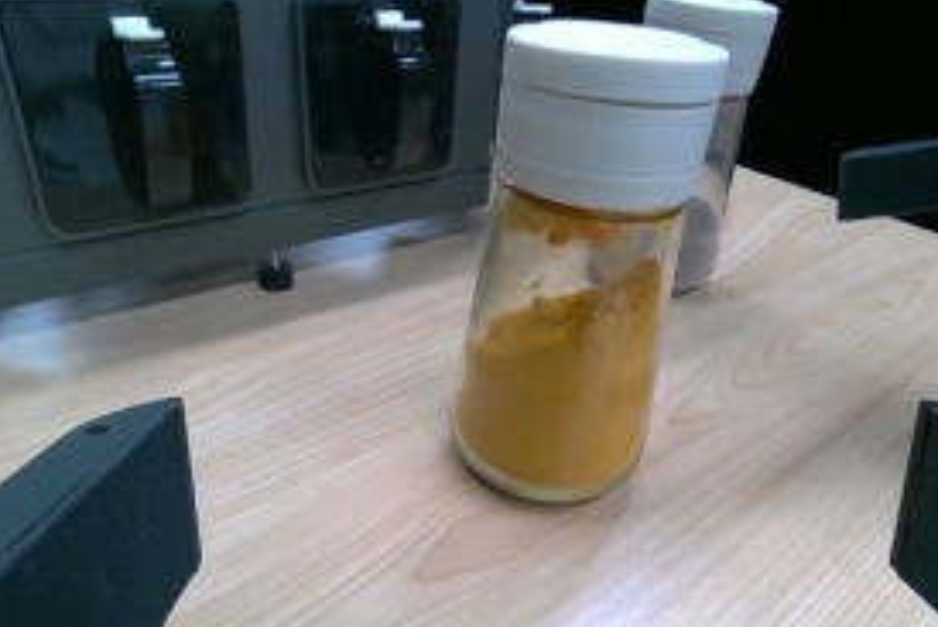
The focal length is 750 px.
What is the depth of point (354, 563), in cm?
20.7
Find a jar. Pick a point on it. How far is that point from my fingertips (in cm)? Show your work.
Where the fingertips would meet: at (539, 430), depth: about 11.4 cm
Jar: at (611, 83), depth: about 16.9 cm
Forward = object depth - fingertip depth = 16.9 - 11.4 = 5.5 cm
Right of the fingertips: about 2.1 cm
Down from the fingertips: about -7.5 cm
Straight-line distance = sqrt(forward^2 + right^2 + down^2) = sqrt(5.5^2 + 2.1^2 + (-7.5)^2) = 9.5 cm
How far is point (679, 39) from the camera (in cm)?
19.2
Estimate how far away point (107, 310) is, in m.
0.317
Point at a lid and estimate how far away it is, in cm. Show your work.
Position in the image: (730, 18)
Edge pixels: (646, 17), (764, 53)
Apparent size = sqrt((764 - 646)^2 + (53 - 17)^2) = 123 px
Physical size: about 5.3 cm
Depth = focal length * physical size / apparent size = 750 * 5.3 / 123 = 32.3 cm
